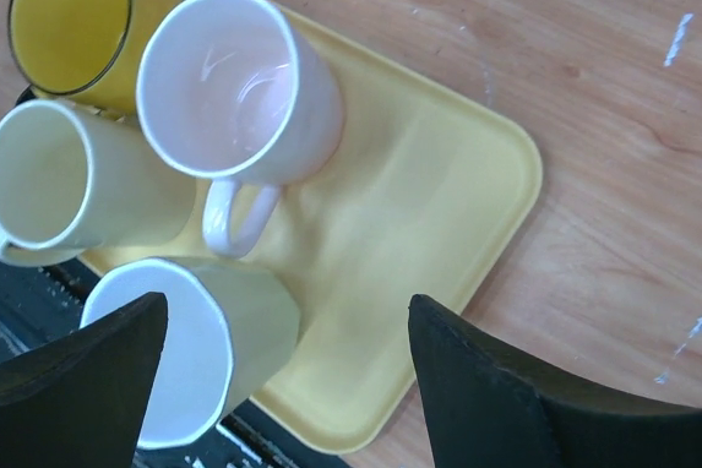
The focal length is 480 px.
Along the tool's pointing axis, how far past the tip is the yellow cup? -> 224 mm
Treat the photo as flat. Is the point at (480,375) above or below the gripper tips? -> below
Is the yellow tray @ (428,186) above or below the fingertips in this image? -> above
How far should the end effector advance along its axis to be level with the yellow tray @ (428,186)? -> 122 mm
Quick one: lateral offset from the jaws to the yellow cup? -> left: 135 mm
